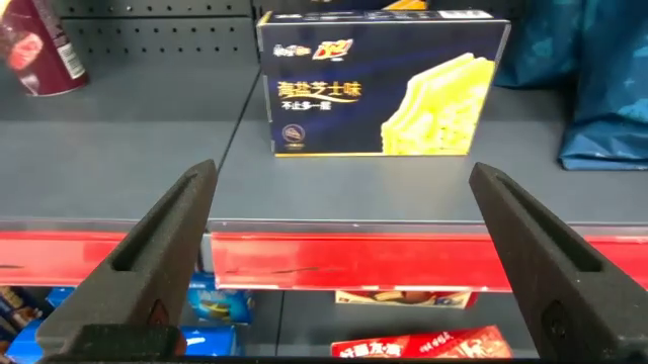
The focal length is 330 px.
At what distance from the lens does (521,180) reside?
26.4 centimetres

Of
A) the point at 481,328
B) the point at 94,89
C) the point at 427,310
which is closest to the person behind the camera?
the point at 94,89

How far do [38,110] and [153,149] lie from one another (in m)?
0.16

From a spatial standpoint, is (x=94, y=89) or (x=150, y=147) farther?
(x=94, y=89)

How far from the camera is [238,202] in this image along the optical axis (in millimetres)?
248

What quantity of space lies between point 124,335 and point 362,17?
0.762 ft

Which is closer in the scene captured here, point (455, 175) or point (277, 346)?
point (455, 175)

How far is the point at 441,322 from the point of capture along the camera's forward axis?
1.988 ft

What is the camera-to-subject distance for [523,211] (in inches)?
3.76

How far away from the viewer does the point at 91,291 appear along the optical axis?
0.225 ft

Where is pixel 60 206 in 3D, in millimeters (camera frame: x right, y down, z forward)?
(-195, 21, 245)

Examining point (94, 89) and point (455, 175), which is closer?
point (455, 175)

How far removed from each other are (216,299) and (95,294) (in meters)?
0.53

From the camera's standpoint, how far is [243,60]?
1.483ft

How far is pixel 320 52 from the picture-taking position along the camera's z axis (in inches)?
9.32

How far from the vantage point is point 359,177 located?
27.2cm

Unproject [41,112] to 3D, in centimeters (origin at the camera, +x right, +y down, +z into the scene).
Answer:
(-29.9, -7.0, 34.9)

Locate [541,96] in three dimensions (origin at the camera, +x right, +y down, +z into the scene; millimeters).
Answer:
(246, -94, 373)

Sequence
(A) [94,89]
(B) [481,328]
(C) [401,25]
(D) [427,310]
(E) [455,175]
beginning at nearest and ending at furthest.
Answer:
(C) [401,25] → (E) [455,175] → (A) [94,89] → (B) [481,328] → (D) [427,310]

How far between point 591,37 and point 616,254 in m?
0.20

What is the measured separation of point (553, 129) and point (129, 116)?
42.6 cm

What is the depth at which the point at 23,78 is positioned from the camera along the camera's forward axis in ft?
1.18

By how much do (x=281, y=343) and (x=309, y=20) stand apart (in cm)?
53.9
